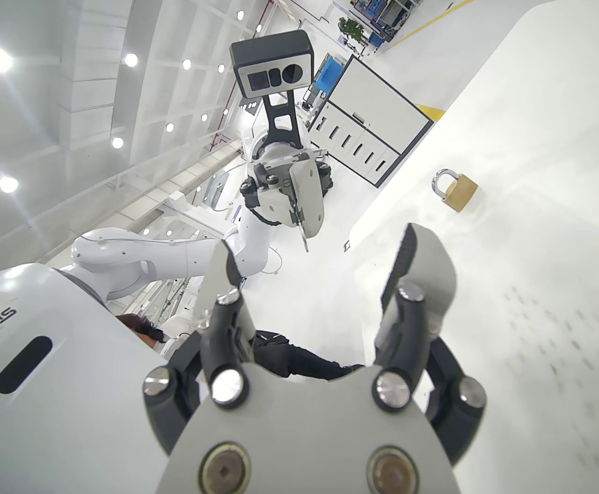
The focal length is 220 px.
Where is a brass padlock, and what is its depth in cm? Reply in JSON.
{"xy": [462, 187], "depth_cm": 30.2}
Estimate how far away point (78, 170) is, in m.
3.253
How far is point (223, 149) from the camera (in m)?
5.975
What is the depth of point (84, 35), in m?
2.250
